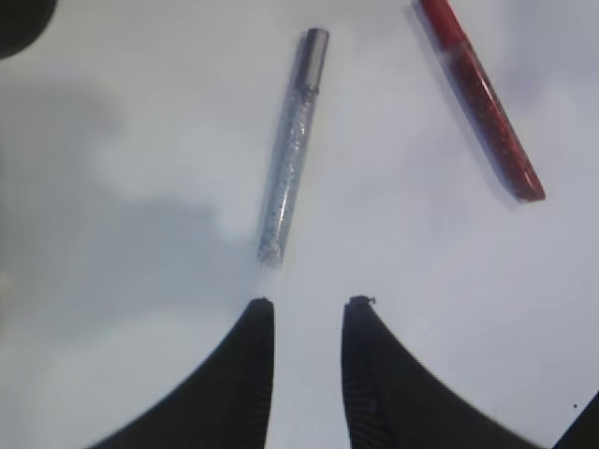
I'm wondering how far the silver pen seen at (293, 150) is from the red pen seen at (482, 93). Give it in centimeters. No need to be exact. 10 centimeters.
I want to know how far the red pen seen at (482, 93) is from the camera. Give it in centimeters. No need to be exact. 25 centimeters.
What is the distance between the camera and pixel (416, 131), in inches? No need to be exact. 10 inches.
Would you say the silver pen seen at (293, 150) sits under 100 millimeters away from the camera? Nope.
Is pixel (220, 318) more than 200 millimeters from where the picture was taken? Yep.
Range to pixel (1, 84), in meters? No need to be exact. 0.25 meters.
